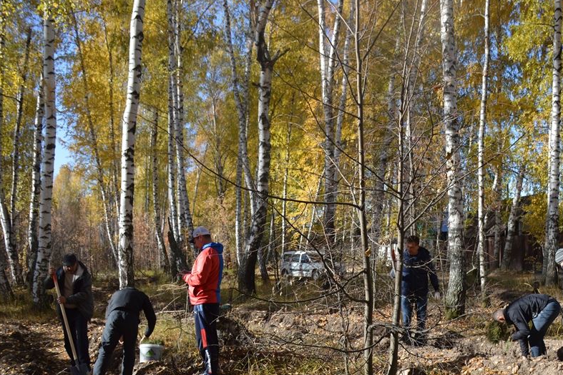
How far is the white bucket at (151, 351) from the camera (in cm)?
626.6
